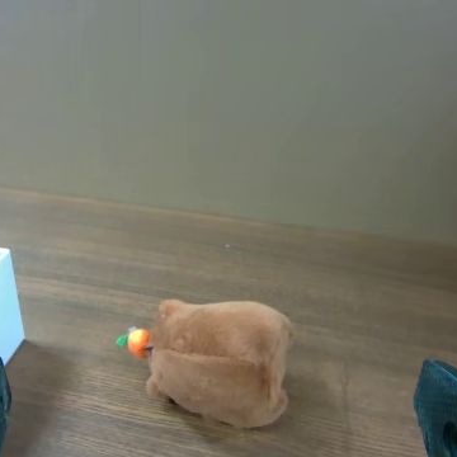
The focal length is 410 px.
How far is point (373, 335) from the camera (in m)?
0.409
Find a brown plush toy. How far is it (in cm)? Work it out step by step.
Position in the image: (220, 359)
Edges: (216, 419), (221, 303)
Size in pixels = sqrt((221 - 216)**2 + (419 - 303)**2) = 116 px
True size ~ 7.6 cm
Depth = focal length * true size / size in pixels = 410 * 7.6 / 116 = 26.9 cm
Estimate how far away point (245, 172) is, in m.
0.607
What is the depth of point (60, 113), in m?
0.612
